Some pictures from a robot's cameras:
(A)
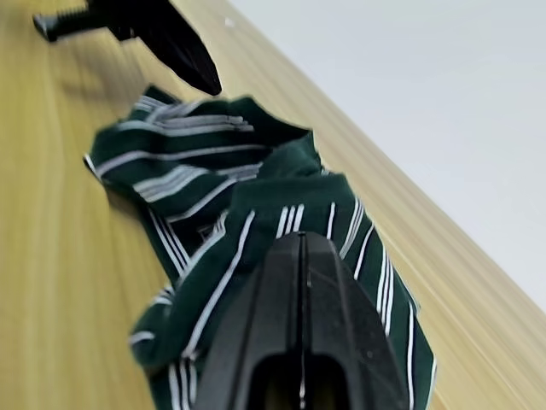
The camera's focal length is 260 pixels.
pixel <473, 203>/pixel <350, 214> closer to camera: pixel <350, 214>
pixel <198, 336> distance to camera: 3.7 inches
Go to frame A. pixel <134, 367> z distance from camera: 3.8 inches
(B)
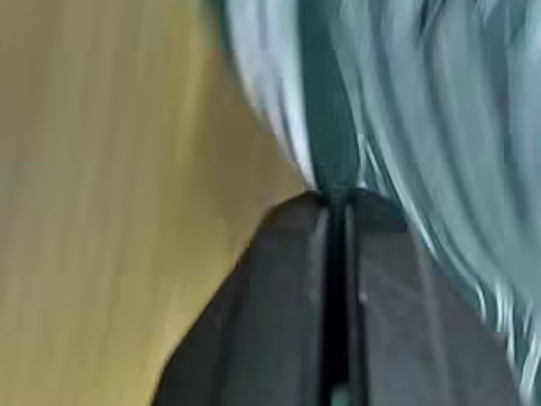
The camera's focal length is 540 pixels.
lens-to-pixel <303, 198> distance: 3.3 inches
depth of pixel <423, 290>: 2.6 inches
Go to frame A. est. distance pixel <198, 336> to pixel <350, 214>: 3.5 inches
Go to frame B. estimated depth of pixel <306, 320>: 2.6 inches
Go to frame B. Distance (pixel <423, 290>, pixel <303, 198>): 1.0 inches
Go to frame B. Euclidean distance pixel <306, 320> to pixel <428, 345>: 0.6 inches
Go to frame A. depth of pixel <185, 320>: 3.8 inches
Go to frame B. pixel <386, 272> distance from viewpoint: 2.7 inches
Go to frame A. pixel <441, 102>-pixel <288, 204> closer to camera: pixel <288, 204>
